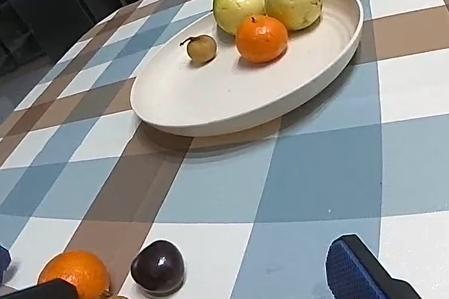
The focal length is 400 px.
camera proximity the small dark fruit @ (158, 269) vs the cream plate @ (227, 94)	the small dark fruit
est. distance the small dark fruit @ (158, 269) to the small orange @ (262, 36)	19cm
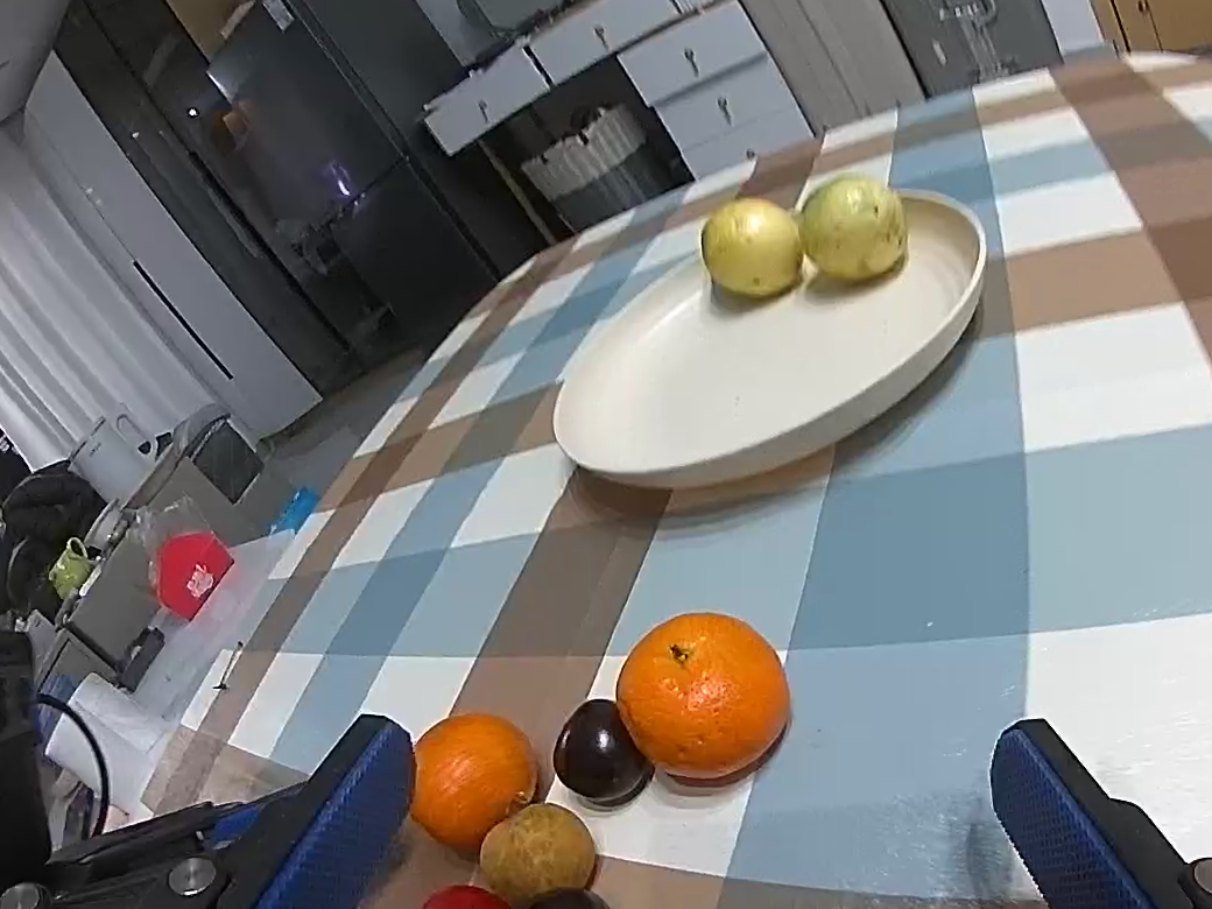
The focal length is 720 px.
camera proximity the plate @ (697, 388) vs the orange @ (703, 698)	the orange
est. distance the yellow fruit @ (748, 240) to the plate @ (697, 388)	8cm
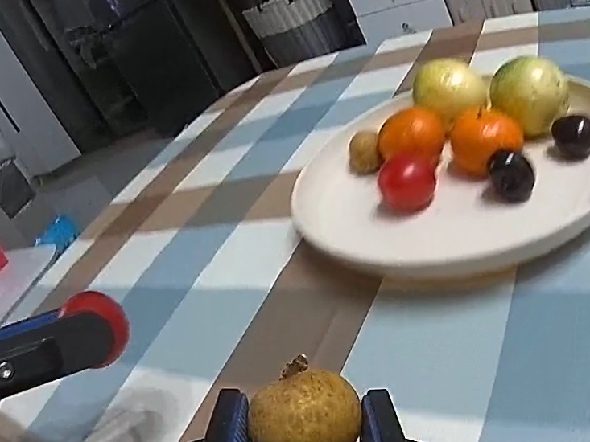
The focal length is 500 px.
est. distance the plate @ (468, 235) to the red tomato @ (406, 180)	5cm
